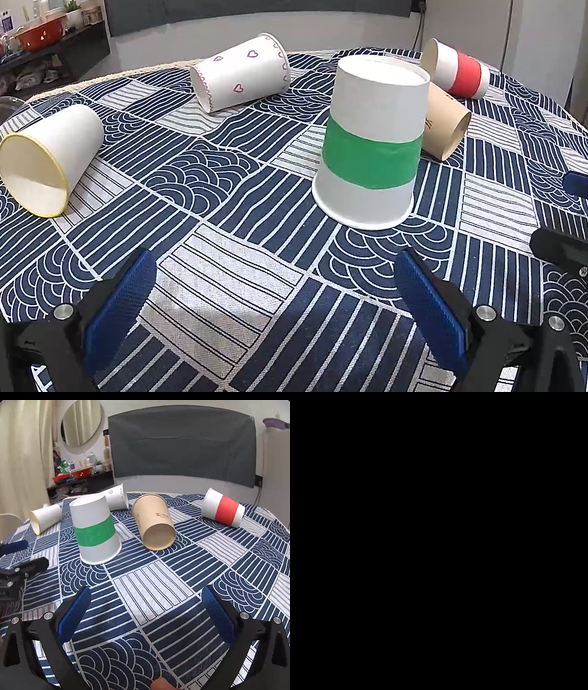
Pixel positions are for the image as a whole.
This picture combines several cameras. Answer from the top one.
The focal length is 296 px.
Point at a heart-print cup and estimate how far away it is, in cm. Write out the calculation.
Position in the image: (241, 78)
Opposite edges: (232, 46), (249, 102)
Apparent size = sqrt((249 - 232)^2 + (102 - 46)^2) = 59 px
Actual size: about 6.0 cm
Depth = focal length * actual size / apparent size = 296 * 6.0 / 59 = 30.1 cm
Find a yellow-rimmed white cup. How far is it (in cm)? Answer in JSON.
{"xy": [46, 160], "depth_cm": 16.7}
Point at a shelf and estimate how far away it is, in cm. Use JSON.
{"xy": [80, 44], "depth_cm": 72.0}
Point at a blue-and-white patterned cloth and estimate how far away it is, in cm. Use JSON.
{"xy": [226, 191], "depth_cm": 20.5}
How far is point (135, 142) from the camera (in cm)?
26.4
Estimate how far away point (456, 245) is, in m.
0.156
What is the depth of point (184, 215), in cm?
18.6
